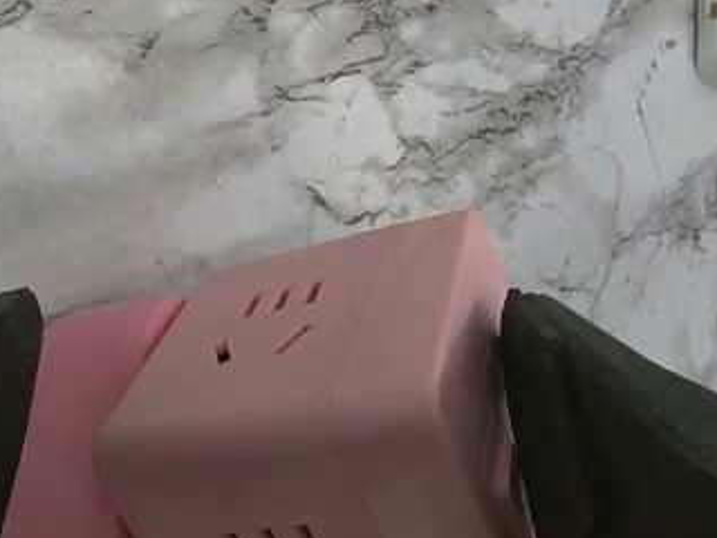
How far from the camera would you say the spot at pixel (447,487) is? 12.4 cm
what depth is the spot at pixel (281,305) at 16.1 cm
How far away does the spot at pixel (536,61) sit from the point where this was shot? 30.9 cm
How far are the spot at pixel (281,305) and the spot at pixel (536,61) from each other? 18.5 cm
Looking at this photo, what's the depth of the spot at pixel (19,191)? 18.0 cm
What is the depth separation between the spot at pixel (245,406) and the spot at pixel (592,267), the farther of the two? 20.5 cm
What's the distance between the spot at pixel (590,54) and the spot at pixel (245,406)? 24.9 cm
